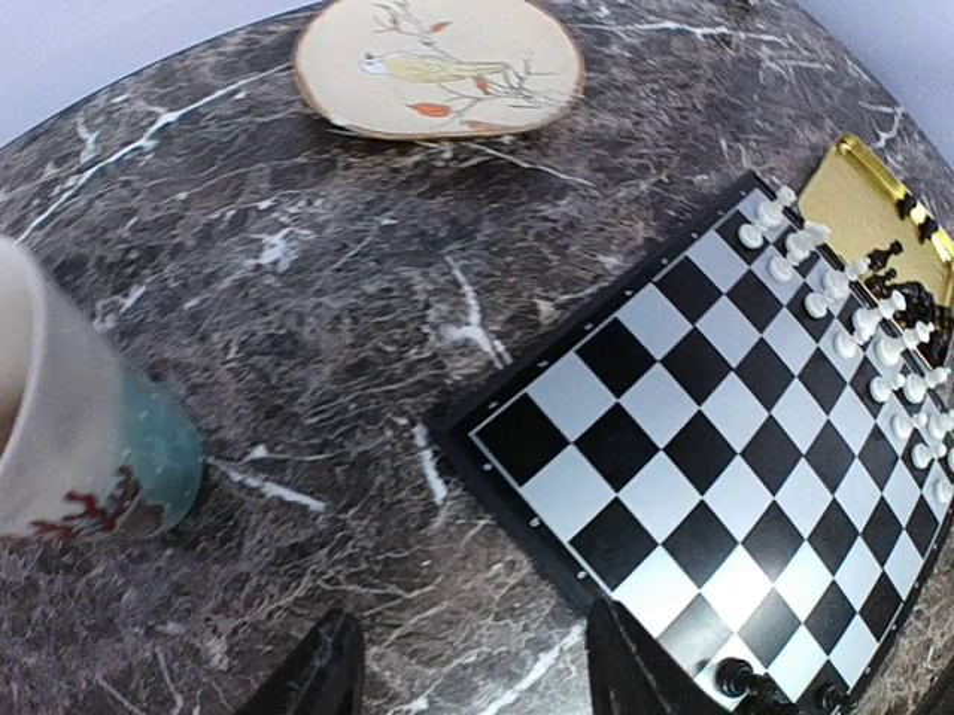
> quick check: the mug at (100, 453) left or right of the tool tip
left
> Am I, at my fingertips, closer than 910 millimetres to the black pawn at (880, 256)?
Yes
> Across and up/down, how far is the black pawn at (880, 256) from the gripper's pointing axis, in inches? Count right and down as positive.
12.5, -1.5
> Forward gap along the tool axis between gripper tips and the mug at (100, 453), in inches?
1.7
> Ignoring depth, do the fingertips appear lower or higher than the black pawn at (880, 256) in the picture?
Lower
